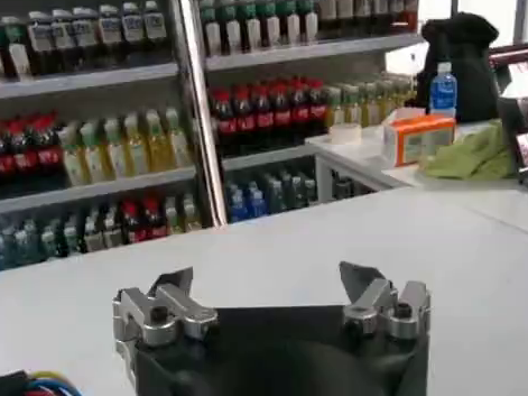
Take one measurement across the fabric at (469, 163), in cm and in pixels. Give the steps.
Actual span ≈ 8.6 cm
Edges: (458, 140), (477, 179)
Span in pixels = √((477 - 458)² + (179 - 140)²) = 43 px
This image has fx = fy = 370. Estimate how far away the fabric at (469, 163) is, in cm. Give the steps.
Distance from the camera = focal length · actual span / span in pixels = 370 · 8.6 / 43 = 74.0 cm
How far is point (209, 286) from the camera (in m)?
0.459
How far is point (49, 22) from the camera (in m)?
1.183
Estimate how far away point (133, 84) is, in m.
1.548
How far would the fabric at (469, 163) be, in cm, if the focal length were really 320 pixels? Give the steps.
Distance from the camera = focal length · actual span / span in pixels = 320 · 8.6 / 43 = 64.0 cm
